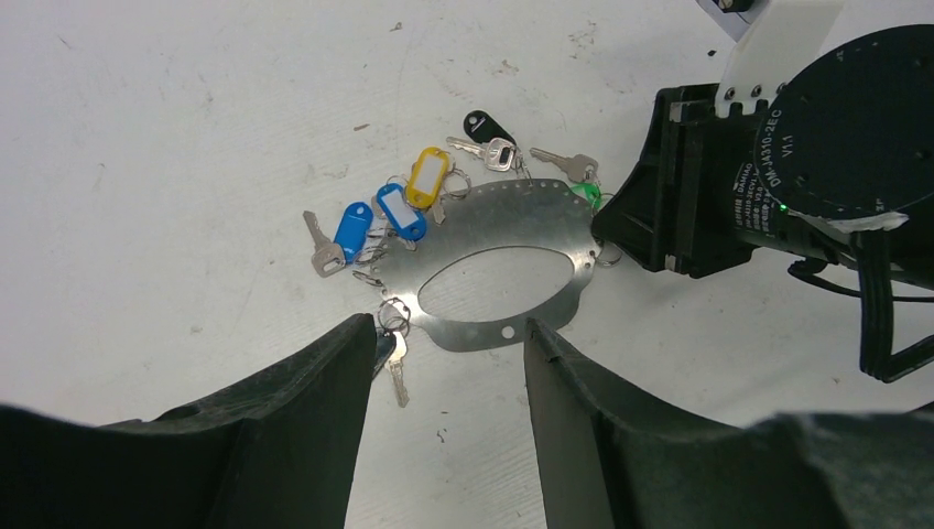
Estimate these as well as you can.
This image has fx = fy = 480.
(1) Should the end effector go left or right so it's aligned with the black-tagged key near (481, 127)?
Solution: right
(2) gripper has to go right for the bare silver key near (328, 263)? Return a boolean.
Solution: false
